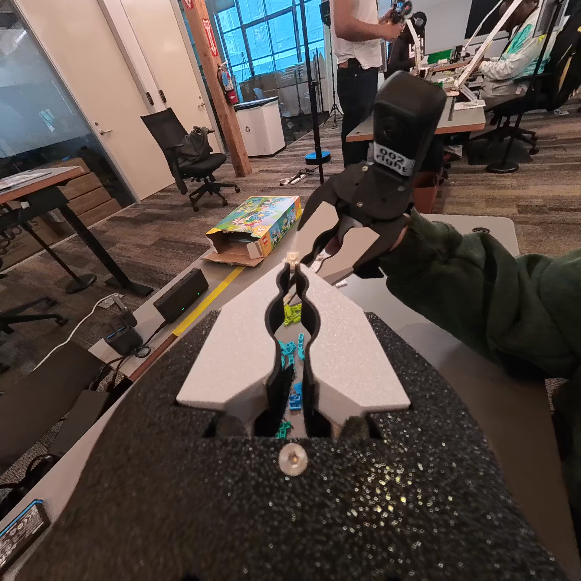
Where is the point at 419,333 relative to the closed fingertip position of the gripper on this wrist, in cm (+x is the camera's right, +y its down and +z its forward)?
(21.6, 8.6, 25.5)

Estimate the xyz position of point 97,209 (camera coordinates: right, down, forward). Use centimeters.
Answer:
(-261.4, -109.3, 330.3)

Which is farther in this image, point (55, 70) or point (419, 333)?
point (55, 70)

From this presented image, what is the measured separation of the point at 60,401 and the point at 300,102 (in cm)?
594.3

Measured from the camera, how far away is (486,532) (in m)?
0.04

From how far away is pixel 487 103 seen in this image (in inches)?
89.15

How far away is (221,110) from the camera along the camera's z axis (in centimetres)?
315.9

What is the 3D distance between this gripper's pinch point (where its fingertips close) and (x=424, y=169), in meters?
2.18

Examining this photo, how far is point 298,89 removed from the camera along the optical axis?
475.7 cm

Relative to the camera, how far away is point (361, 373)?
72 mm

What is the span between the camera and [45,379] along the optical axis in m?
0.42

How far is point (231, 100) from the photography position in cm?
309.3

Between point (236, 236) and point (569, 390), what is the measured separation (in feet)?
2.42

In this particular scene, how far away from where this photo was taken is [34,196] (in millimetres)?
1185

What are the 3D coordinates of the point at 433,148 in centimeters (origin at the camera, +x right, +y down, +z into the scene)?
(101.6, -100.9, 173.1)

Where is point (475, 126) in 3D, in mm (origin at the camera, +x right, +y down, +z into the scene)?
(995, -883, 1313)

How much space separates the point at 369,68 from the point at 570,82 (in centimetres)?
199.7

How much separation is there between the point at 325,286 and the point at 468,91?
7.604ft

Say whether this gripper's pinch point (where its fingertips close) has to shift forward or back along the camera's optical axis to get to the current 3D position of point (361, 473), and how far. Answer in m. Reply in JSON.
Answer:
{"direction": "back", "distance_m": 0.104}

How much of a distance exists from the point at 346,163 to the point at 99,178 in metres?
3.30

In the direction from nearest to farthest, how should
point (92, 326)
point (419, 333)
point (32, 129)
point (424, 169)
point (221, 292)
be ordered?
point (419, 333)
point (221, 292)
point (92, 326)
point (424, 169)
point (32, 129)

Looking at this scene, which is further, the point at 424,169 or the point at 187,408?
the point at 424,169

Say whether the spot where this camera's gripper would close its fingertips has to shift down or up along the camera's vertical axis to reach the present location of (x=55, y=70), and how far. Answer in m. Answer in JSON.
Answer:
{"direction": "up", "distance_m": 2.390}

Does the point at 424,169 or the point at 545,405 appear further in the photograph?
the point at 424,169

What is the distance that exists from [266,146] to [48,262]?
3495 millimetres

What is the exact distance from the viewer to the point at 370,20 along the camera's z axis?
1.43 metres

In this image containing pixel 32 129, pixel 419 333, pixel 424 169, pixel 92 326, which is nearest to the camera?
pixel 419 333
